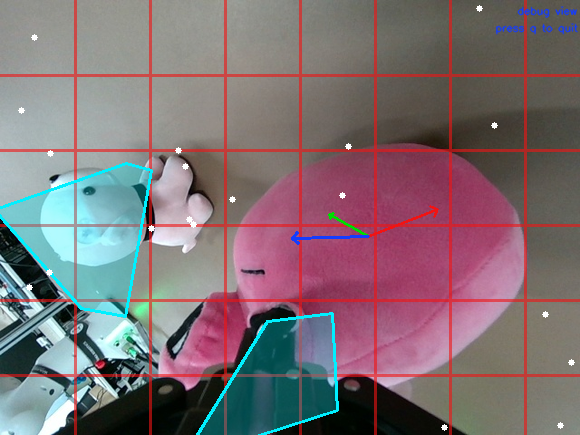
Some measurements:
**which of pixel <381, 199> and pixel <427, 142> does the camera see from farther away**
pixel <427, 142>

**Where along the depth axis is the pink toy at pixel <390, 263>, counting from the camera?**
17.8 cm

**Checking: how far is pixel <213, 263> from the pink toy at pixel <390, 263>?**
43.6 cm

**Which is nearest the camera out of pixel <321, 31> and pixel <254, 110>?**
pixel <321, 31>

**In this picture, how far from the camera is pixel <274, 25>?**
28.3 cm

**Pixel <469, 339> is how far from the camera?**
18.4 cm

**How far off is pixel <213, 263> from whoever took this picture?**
57.3 cm

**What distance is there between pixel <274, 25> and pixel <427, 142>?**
15.5 cm

